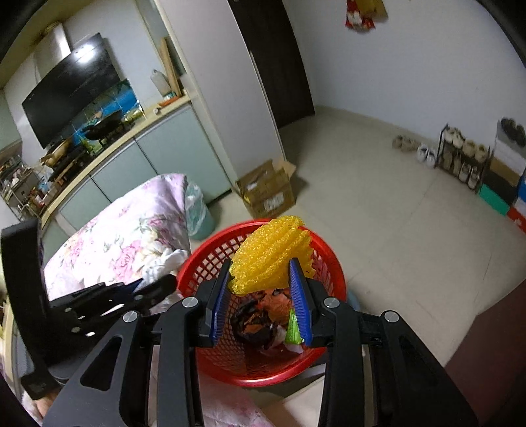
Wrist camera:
Operator: What's the cardboard box at <265, 190>'s width? Measure in centimeters. Format: JSON
Robot: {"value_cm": 30.2}
Operator: I'd like the distance from the camera to the cardboard box at <265, 190>. Measure in centimeters. Format: JSON
Robot: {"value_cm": 105.1}
